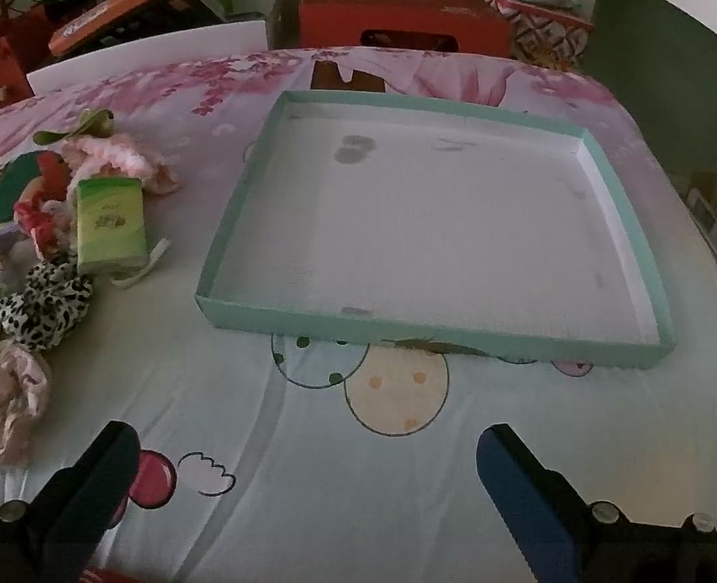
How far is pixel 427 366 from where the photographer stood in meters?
0.218

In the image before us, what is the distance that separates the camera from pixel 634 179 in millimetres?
337

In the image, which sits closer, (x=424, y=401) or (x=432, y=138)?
(x=424, y=401)

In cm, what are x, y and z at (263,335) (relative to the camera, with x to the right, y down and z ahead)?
(-5.4, 2.5, 22.6)

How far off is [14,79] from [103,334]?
23.29 inches

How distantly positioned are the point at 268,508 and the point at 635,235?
0.303m

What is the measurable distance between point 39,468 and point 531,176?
0.412 m

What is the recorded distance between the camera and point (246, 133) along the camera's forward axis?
34.2 centimetres

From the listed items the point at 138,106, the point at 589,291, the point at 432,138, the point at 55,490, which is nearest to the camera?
the point at 55,490

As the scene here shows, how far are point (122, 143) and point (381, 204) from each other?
0.653ft

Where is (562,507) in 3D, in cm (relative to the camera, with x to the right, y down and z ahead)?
(4.5, 4.4, 6.9)

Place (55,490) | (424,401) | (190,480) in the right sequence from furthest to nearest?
(424,401) > (190,480) > (55,490)

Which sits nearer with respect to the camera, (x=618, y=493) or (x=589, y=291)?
(x=618, y=493)

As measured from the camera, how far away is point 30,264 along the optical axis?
24.5 centimetres

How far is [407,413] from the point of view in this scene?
0.202 meters

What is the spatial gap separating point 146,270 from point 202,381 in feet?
0.299

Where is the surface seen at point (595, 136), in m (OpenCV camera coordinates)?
(0.267, -0.170, 0.372)

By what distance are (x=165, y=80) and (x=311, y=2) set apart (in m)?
0.246

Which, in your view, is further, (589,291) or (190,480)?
(589,291)

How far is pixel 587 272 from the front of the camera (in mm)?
259

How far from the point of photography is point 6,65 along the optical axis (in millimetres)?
396

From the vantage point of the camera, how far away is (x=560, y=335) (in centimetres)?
23.0

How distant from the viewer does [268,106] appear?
1.217 feet
